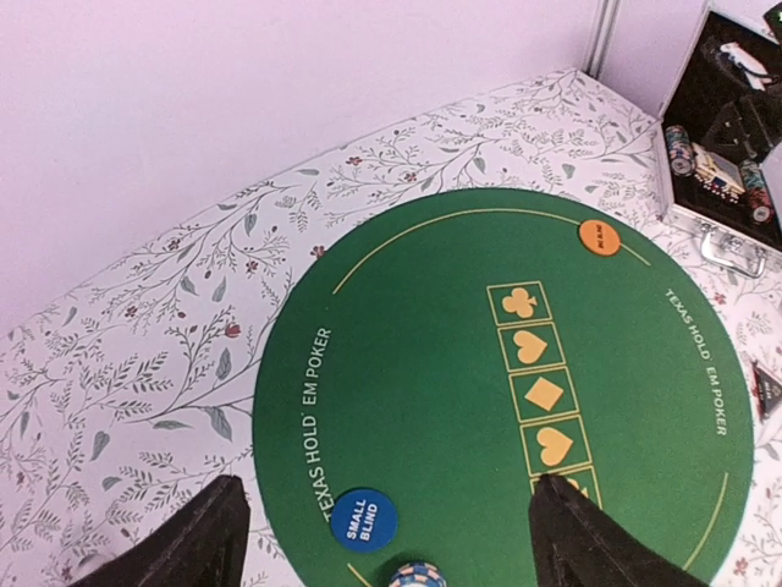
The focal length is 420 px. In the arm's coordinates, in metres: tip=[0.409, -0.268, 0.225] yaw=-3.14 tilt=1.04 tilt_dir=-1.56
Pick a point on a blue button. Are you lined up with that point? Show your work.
Blue button: pixel (364, 519)
Spot straight below the gripper: (393, 525)
Gap right in the picture ≈ -0.021 m
Gap up in the picture ≈ 0.005 m
Picture right, in the arm's axes = (cos(yaw), sin(yaw)) = (cos(-3.14), sin(-3.14)) = (-1.000, -0.002)
Picture up, in the arm's axes = (-sin(yaw), cos(yaw)) = (0.002, -1.000)
Move = gap right · picture right + gap up · picture up = -0.021 · (-1.000, -0.002) + 0.005 · (0.002, -1.000) = (0.021, -0.005) m
Goal = tip + move = (0.409, -0.268) + (0.021, -0.005) = (0.430, -0.273) m
Length of the move = √(0.021² + (-0.005)²) = 0.022 m
Lined up (within 0.02 m)? 0.022 ≥ 0.02, so no
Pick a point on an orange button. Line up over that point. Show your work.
Orange button: pixel (599, 235)
Spot straight below the gripper: (393, 525)
Gap right in the picture ≈ 0.229 m
Gap up in the picture ≈ 0.274 m
Picture right, in the arm's axes = (cos(yaw), sin(yaw)) = (cos(-3.14), sin(-3.14)) = (-1.000, -0.002)
Picture up, in the arm's axes = (-sin(yaw), cos(yaw)) = (0.002, -1.000)
Move = gap right · picture right + gap up · picture up = 0.229 · (-1.000, -0.002) + 0.274 · (0.002, -1.000) = (-0.228, -0.274) m
Goal = tip + move = (0.409, -0.268) + (-0.228, -0.274) = (0.181, -0.542) m
Length of the move = √((-0.228)² + (-0.274)²) = 0.356 m
Lined up already (within 0.02 m)? 0.356 ≥ 0.02, so no
